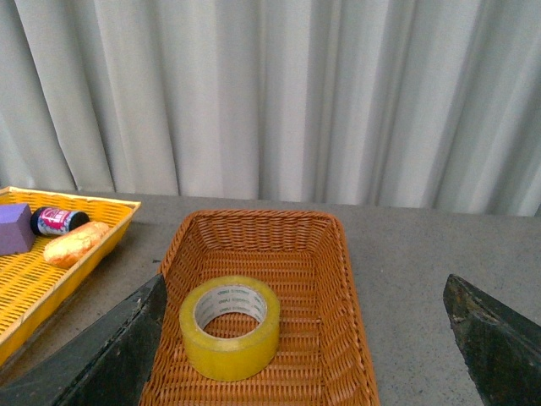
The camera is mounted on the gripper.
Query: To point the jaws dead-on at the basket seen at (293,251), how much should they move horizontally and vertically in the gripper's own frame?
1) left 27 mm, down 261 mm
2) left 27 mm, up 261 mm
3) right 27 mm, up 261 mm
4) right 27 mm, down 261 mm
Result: 4
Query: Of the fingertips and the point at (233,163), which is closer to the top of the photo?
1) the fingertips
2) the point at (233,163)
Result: 2
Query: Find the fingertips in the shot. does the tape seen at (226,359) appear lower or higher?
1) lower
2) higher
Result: 1
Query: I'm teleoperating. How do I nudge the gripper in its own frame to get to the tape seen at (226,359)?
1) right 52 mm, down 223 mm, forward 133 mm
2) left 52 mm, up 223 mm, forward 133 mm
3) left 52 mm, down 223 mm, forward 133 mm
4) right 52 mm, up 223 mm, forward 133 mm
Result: 3
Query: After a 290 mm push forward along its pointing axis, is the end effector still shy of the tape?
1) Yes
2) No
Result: 2
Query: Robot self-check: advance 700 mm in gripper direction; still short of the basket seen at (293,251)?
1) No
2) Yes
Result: 1
